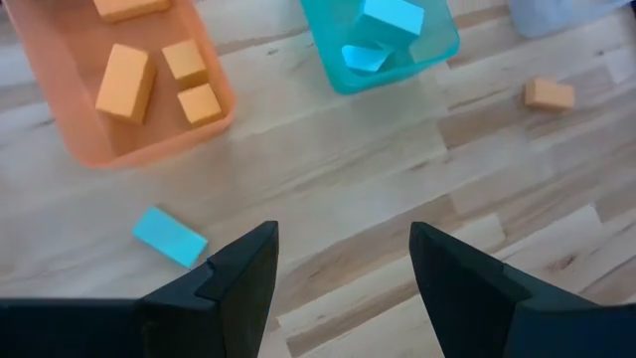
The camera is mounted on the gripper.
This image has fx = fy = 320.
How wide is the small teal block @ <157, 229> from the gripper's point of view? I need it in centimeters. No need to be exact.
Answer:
About 3 centimeters, judging by the image.
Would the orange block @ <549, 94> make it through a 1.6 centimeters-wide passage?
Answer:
No
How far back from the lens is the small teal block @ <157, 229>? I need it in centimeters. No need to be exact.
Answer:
28 centimeters.
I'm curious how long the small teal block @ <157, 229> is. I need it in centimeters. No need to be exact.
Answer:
About 6 centimeters.
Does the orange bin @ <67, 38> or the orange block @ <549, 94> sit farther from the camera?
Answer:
The orange block is the more distant one.
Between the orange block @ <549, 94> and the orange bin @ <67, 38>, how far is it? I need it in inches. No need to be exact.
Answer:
21 inches
